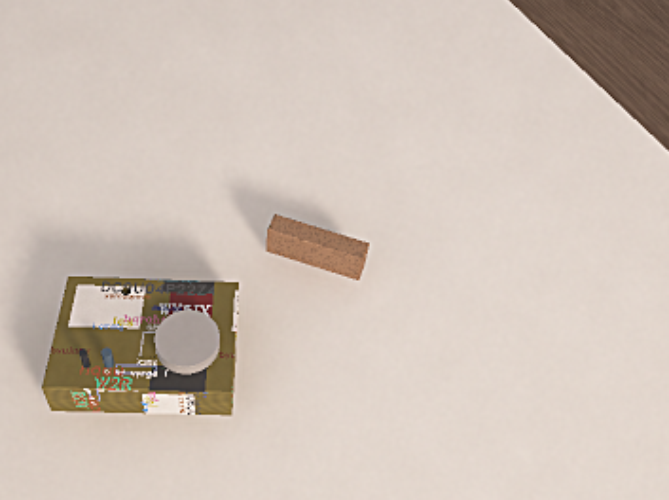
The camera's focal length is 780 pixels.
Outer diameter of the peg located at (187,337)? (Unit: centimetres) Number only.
4

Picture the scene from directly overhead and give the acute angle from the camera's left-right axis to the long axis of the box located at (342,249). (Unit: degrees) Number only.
17

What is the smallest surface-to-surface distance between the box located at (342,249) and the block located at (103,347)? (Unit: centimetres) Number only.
5

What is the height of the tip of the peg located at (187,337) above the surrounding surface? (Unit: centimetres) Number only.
1

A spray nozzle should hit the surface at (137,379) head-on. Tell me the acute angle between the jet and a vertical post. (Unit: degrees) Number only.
2

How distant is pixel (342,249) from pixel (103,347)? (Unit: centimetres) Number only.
18

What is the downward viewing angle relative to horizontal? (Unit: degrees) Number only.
53

